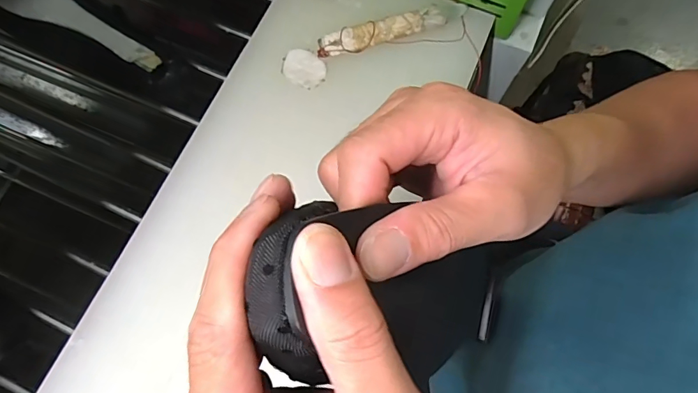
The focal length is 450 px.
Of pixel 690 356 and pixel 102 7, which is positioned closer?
pixel 690 356

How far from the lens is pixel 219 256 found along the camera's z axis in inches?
5.83

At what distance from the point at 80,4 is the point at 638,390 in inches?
23.76

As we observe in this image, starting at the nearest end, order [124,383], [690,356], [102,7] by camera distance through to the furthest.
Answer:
[690,356] → [124,383] → [102,7]

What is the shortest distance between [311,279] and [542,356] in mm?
218

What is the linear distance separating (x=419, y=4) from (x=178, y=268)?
37.4 cm

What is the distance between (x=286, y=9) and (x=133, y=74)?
189mm

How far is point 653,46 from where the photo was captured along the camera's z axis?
1.365 metres

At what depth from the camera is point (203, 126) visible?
464 millimetres

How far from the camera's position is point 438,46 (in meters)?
0.478

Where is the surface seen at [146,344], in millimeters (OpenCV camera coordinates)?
(-181, 133, 399)

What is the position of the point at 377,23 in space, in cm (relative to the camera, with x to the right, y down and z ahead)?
(3.0, -18.4, 47.4)

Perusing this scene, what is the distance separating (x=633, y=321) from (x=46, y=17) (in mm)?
601

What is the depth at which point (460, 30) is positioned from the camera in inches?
18.98

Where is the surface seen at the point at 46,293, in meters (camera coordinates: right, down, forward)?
(-0.442, 0.141, 0.652)

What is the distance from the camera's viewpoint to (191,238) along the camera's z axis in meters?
0.443

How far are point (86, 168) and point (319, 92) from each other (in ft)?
1.509

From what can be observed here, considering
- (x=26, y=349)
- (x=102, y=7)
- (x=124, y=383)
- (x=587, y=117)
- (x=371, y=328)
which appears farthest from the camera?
(x=102, y=7)

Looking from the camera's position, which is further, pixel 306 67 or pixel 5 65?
pixel 5 65

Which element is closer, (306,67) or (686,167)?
(686,167)

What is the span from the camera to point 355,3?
494 mm

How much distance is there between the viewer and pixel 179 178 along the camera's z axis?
460mm

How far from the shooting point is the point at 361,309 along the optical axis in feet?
0.447
